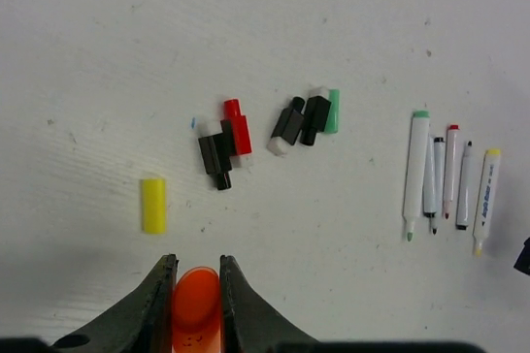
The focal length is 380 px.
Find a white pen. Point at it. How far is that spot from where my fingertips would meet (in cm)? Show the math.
Where the fingertips would meet: at (204, 264), depth ≈ 14.8 cm
White pen: at (412, 208), depth ≈ 31.9 cm
Forward = object depth − fingertip depth = 31.9 − 14.8 = 17.1 cm
Right of the fingertips ≈ 16.6 cm
Down from the fingertips ≈ -1.8 cm
Total distance = √(forward² + right² + down²) = √(17.1² + 16.6² + (-1.8)²) = 23.9 cm
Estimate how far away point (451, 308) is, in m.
0.367
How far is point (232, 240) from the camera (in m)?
0.238
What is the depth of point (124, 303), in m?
0.098
